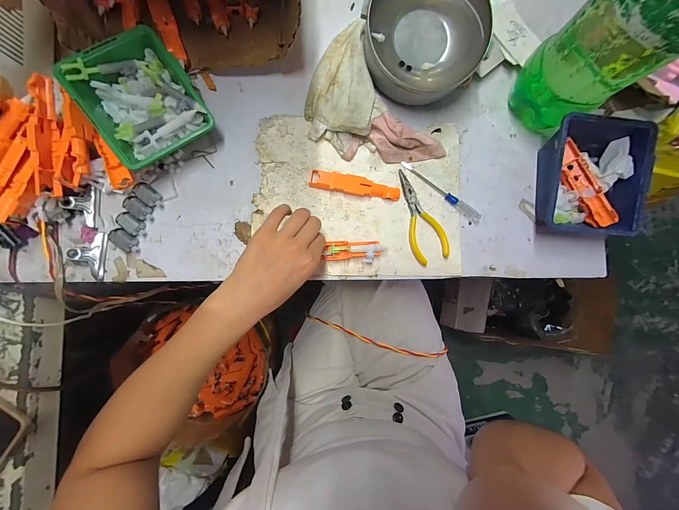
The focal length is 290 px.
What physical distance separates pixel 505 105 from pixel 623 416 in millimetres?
1275

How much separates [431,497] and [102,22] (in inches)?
23.41

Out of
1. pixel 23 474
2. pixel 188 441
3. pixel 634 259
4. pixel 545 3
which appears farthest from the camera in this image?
pixel 634 259

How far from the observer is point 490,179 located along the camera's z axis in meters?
0.395

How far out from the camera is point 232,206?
366 mm

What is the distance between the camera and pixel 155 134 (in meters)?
0.319

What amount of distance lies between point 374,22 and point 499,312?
0.862m

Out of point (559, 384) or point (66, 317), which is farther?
point (559, 384)

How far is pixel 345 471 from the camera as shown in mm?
225

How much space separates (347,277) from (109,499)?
29.2 centimetres

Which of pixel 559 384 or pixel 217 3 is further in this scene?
pixel 559 384

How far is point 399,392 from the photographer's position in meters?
0.449

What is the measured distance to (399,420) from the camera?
1.265 feet

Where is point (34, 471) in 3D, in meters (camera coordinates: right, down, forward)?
(-0.375, 0.265, 0.352)

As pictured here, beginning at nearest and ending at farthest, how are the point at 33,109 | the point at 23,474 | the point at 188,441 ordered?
the point at 33,109 → the point at 23,474 → the point at 188,441

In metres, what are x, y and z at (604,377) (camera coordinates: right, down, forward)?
(0.956, 0.441, 1.035)

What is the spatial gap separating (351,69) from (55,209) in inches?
15.18

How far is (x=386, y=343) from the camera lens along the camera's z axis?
45.7 cm

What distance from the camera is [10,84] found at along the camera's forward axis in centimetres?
29.2

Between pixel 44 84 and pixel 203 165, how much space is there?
0.158 meters

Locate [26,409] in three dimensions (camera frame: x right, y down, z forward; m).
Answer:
(-0.375, 0.185, 0.344)

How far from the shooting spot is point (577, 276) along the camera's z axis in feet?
1.324
